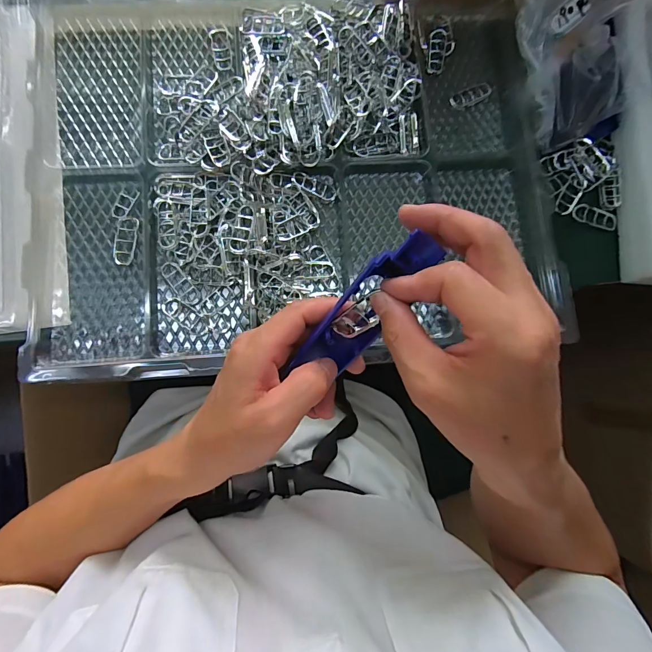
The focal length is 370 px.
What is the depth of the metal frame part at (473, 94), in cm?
45.7
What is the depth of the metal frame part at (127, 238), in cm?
39.5
